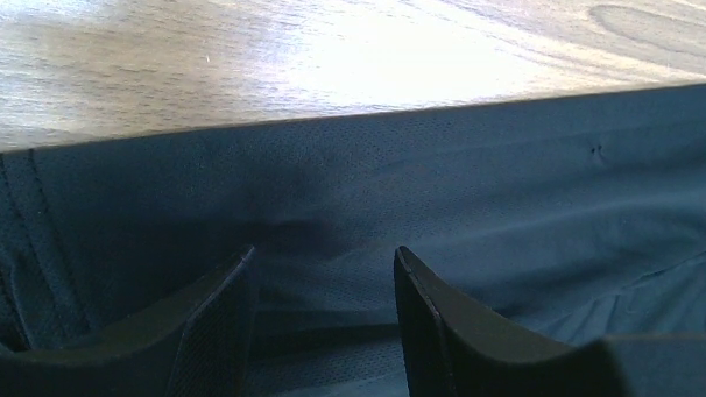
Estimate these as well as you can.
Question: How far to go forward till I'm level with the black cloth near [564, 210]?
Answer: Something like 0.06m.

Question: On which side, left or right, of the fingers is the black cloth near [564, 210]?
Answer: Right, judging by the image.

